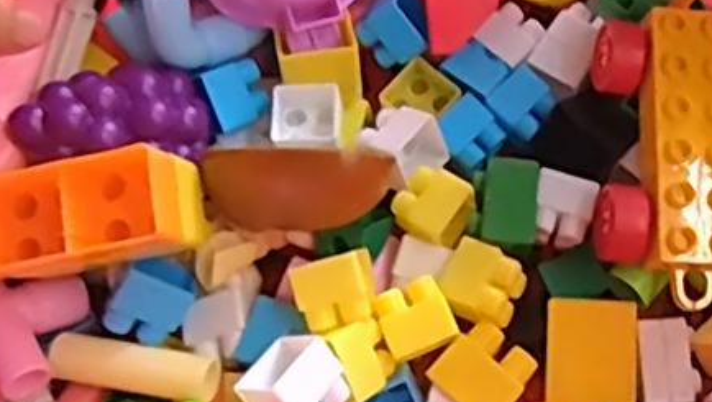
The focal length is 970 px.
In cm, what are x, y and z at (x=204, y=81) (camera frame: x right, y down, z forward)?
(-5.4, -4.4, 36.3)

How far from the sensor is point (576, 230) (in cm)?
35.1

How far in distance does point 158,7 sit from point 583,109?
0.16 m

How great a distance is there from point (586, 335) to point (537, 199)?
0.05 metres

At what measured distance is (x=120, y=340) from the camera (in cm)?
34.5

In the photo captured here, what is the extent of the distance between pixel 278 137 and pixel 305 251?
4.4cm

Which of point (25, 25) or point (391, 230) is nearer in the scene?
point (25, 25)

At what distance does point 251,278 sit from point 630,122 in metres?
0.15

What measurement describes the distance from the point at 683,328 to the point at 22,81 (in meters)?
0.25

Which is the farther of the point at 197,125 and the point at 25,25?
the point at 197,125

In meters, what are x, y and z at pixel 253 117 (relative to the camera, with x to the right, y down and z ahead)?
(-0.038, -0.032, 0.372)

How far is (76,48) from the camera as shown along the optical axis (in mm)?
363

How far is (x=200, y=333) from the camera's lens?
1.157ft

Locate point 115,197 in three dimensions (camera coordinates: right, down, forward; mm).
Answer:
(-76, -2, 327)

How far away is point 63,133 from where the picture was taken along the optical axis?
341 mm

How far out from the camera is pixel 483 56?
1.240 ft

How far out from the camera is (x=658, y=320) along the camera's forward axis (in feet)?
1.12

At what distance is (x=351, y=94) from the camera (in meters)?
0.37

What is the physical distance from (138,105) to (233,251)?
0.06m

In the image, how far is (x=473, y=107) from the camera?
37.4cm
